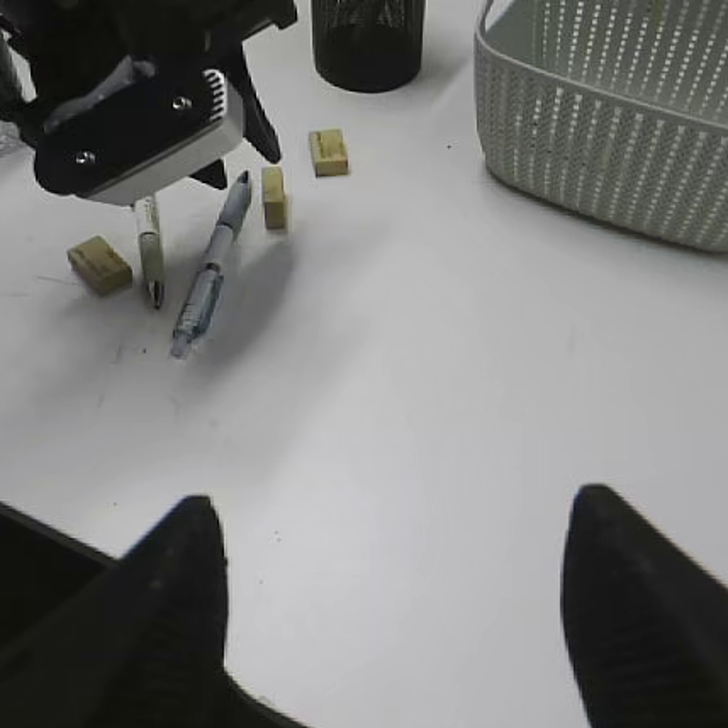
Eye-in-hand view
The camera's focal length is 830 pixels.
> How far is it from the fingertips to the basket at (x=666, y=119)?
36.4 centimetres
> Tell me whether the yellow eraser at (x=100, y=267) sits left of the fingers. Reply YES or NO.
YES
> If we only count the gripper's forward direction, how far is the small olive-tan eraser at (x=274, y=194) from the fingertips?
38.1 centimetres
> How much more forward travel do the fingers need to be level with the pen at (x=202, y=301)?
32.2 centimetres
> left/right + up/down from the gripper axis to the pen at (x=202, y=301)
9.9 centimetres to the left and 7.4 centimetres down
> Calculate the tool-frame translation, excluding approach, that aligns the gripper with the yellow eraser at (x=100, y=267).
15.4 centimetres to the left and 6.0 centimetres down
